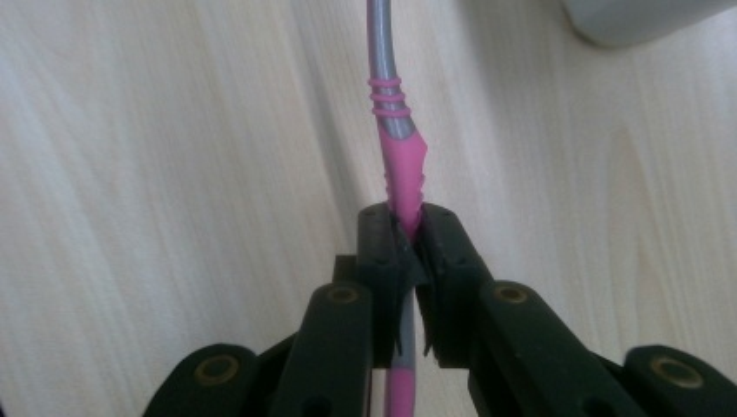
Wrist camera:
For the spot at pixel (205, 195) versus the spot at pixel (376, 237), the deeper object is the spot at pixel (205, 195).
For the spot at pixel (697, 209) versus the spot at pixel (28, 92), the deeper object is the spot at pixel (697, 209).
Taking depth into account, the spot at pixel (202, 63) and the spot at pixel (268, 249) are 71 millimeters apart.
Looking through the camera, the spot at pixel (435, 202) is about 148 millimeters away.
The depth at the spot at pixel (268, 249) is 144 millimeters.
The actual distance between the spot at pixel (28, 92) and the spot at pixel (697, 209) is close to 263 millimeters.
The spot at pixel (202, 63) appears at a camera distance of 134 millimeters.
